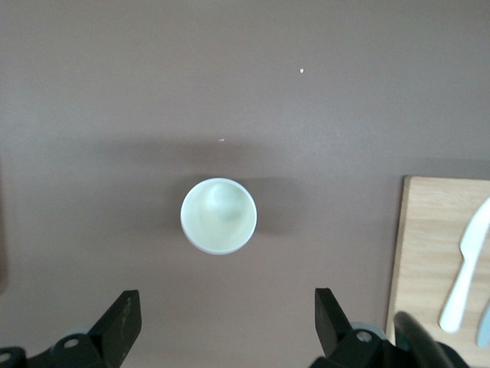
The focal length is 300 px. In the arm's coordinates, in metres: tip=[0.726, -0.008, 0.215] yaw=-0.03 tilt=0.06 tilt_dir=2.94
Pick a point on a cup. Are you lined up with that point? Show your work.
Cup: pixel (218, 211)
Spot straight below the gripper: (246, 215)
Gap right in the image ≈ -0.035 m
Gap up in the image ≈ 0.006 m
Image right, in the arm's axes = (cos(yaw), sin(yaw)) = (cos(-0.03), sin(-0.03)) = (1.000, -0.030)
Image up, in the arm's axes = (-sin(yaw), cos(yaw)) = (0.030, 1.000)
Move = gap right × image right + gap up × image up = -0.035 × (1.000, -0.030) + 0.006 × (0.030, 1.000) = (-0.035, 0.007) m
Goal = tip + move = (0.726, -0.008) + (-0.035, 0.007) = (0.691, -0.001) m
Length of the move = √((-0.035)² + 0.007²) = 0.036 m
Lined up (within 0.02 m)? 0.036 ≥ 0.02, so no
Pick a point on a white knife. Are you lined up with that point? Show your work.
White knife: pixel (475, 233)
Spot straight below the gripper: (246, 215)
Gap right in the image ≈ 0.274 m
Gap up in the image ≈ -0.022 m
Image right, in the arm's axes = (cos(yaw), sin(yaw)) = (cos(-0.03), sin(-0.03)) = (1.000, -0.030)
Image up, in the arm's axes = (-sin(yaw), cos(yaw)) = (0.030, 1.000)
Move = gap right × image right + gap up × image up = 0.274 × (1.000, -0.030) + (-0.022) × (0.030, 1.000) = (0.273, -0.030) m
Goal = tip + move = (0.726, -0.008) + (0.273, -0.030) = (0.999, -0.038) m
Length of the move = √(0.273² + (-0.030)²) = 0.275 m
Lined up (within 0.02 m)? 0.275 ≥ 0.02, so no
